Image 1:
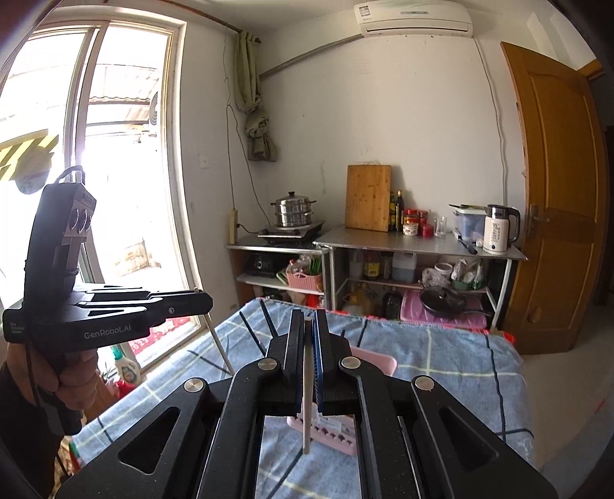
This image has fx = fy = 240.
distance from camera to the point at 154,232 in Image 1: 3.0 m
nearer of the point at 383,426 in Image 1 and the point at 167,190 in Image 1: The point at 383,426 in Image 1
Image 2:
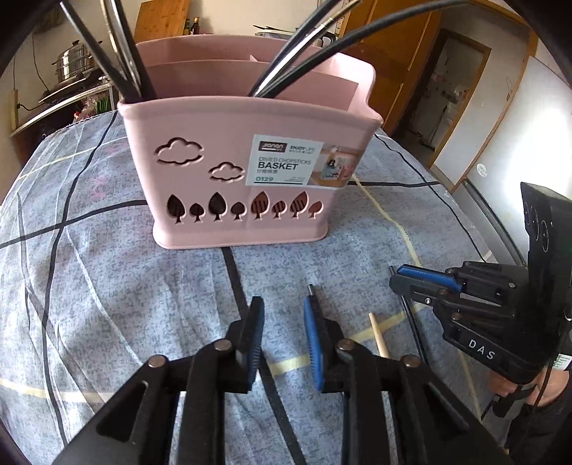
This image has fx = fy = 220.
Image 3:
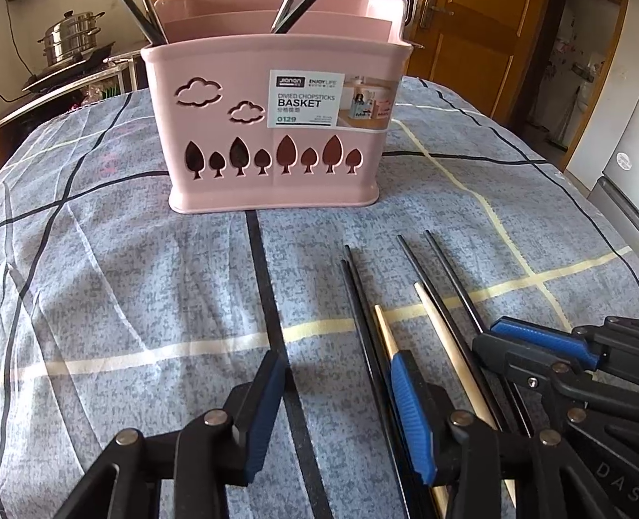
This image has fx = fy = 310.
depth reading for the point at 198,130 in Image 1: 1.2 m
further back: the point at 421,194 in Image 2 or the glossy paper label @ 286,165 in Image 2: The point at 421,194 in Image 2
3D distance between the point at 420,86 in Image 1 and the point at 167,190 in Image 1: 1.8 m
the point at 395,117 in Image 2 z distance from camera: 1.4 m
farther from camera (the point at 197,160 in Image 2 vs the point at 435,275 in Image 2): The point at 435,275 in Image 2
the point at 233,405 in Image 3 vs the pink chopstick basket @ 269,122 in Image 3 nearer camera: The point at 233,405 in Image 3
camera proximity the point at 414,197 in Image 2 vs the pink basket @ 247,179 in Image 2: The pink basket @ 247,179 in Image 2
